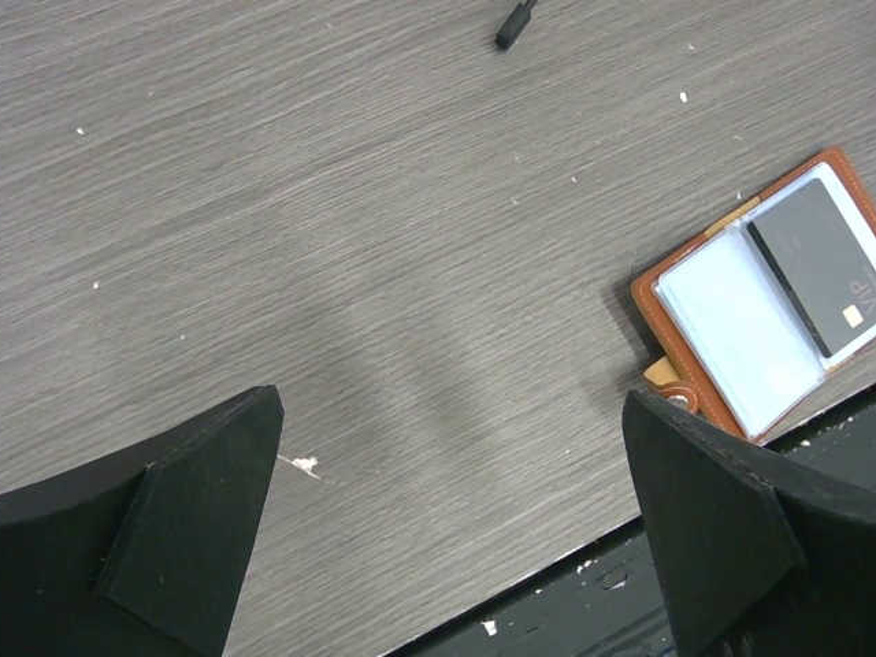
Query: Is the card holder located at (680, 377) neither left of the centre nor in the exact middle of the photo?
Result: yes
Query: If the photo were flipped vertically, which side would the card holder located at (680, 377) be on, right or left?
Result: right
